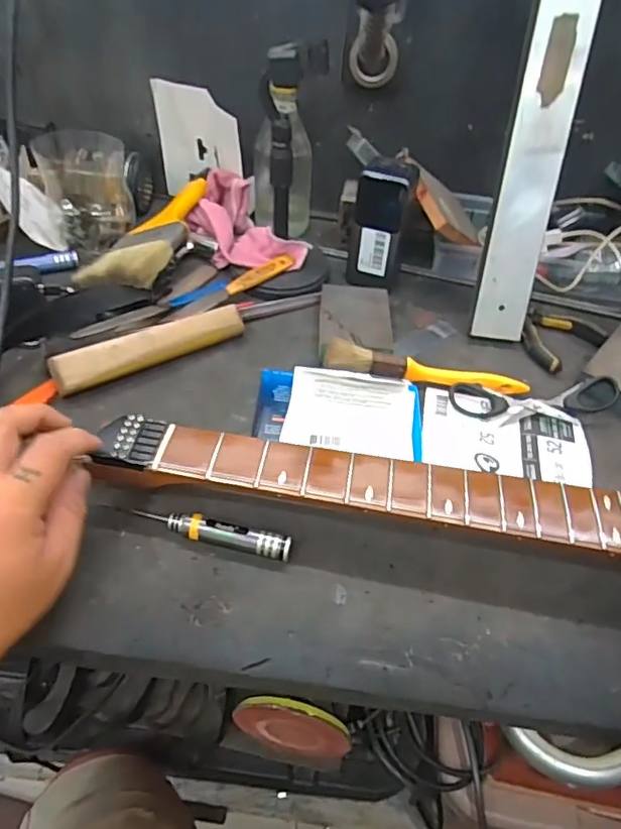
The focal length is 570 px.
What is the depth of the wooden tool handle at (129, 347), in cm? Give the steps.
Opposite edges: (16, 402), (243, 322)
Physical size parallel to the image plane ≈ 21.8 cm
Apparent size = √((243 - 16)² + (402 - 322)²) = 241 px
Depth = focal length × physical size / apparent size = 570 × 21.8 / 241 = 51.6 cm
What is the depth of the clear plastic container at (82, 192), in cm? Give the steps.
Opposite edges: (61, 129), (100, 253)
Physical size parallel to the image plane ≈ 14.9 cm
Apparent size = √((100 - 61)² + (253 - 129)²) = 130 px
Depth = focal length × physical size / apparent size = 570 × 14.9 / 130 = 65.3 cm
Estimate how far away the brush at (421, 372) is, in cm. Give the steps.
Opposite edges: (323, 352), (528, 385)
Physical size parallel to the image plane ≈ 19.3 cm
Apparent size = √((528 - 323)² + (385 - 352)²) = 208 px
Depth = focal length × physical size / apparent size = 570 × 19.3 / 208 = 52.9 cm
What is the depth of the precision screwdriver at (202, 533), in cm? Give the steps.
Opposite edges: (132, 512), (290, 550)
Physical size parallel to the image plane ≈ 11.7 cm
Apparent size = √((290 - 132)² + (550 - 512)²) = 163 px
Depth = focal length × physical size / apparent size = 570 × 11.7 / 163 = 40.9 cm
